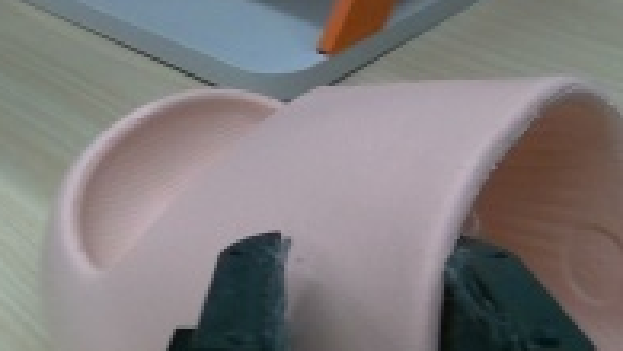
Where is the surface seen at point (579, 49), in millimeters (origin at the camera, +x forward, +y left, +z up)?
(324, -122, 57)

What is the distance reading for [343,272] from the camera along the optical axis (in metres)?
0.099

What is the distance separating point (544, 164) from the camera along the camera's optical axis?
17.6cm

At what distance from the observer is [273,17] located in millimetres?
320

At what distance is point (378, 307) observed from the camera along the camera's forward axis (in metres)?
0.093

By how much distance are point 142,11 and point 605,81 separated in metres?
0.206

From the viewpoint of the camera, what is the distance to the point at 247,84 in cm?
27.9

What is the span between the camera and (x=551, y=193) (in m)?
0.180

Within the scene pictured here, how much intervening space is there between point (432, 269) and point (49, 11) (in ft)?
1.018

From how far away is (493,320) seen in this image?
7.7 centimetres

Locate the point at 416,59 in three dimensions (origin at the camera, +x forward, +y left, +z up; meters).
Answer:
(0.314, -0.047, 0.051)

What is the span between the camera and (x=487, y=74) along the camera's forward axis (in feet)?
0.999

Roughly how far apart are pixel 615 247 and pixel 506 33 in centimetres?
17.9

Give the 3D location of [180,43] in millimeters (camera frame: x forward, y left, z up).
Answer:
(298, 55, 55)

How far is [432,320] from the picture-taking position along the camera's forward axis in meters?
0.089

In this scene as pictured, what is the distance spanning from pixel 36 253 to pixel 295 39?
144mm

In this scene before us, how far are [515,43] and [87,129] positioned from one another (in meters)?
0.195
